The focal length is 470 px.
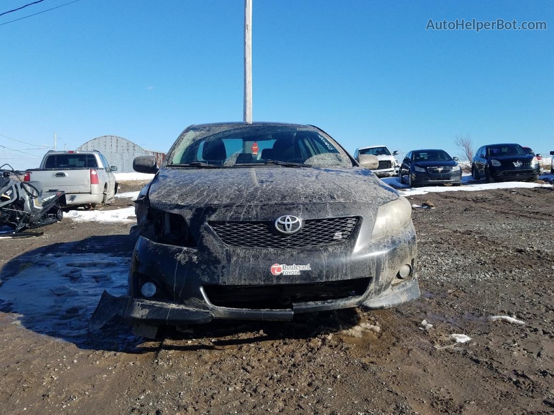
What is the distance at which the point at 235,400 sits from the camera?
2413 mm

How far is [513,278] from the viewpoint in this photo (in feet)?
15.5

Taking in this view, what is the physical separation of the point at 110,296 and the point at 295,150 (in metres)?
2.12

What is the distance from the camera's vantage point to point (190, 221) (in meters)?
2.87

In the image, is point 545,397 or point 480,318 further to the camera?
point 480,318

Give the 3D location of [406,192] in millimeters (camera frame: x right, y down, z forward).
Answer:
(4215, -502, 15169)

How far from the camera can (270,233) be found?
2819mm

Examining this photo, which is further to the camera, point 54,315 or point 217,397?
point 54,315

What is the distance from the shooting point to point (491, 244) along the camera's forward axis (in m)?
6.51

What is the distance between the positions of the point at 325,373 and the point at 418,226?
6169 mm

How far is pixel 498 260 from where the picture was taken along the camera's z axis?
5.51 metres

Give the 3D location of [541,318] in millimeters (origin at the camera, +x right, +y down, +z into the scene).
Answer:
(2026, 849, 3566)

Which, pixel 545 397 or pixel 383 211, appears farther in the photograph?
pixel 383 211

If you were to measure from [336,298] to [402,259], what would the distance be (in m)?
0.52

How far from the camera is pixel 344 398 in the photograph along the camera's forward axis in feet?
7.89

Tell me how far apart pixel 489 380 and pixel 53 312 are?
11.1 ft

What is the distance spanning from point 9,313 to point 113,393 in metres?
2.03

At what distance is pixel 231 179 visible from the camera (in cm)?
342

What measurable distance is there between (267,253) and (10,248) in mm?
6053

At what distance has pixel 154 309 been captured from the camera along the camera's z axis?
2.78 metres

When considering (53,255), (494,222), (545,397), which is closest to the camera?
(545,397)

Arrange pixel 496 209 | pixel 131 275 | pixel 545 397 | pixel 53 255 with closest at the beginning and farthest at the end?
pixel 545 397 < pixel 131 275 < pixel 53 255 < pixel 496 209

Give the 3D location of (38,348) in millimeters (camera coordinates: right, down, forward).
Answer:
(-1621, 958, 3172)
